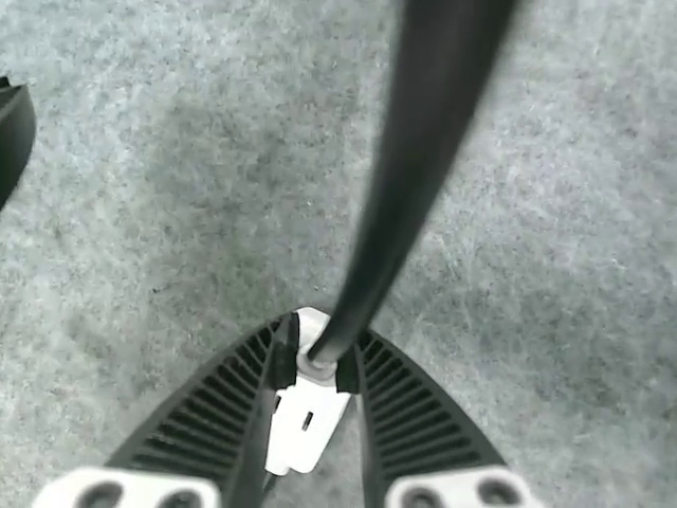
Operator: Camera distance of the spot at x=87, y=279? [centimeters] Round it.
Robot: about 22 cm
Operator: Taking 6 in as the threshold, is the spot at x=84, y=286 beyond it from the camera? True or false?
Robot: true
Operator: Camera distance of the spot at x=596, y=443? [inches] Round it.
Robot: about 6 in
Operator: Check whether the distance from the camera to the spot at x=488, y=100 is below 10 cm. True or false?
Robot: false
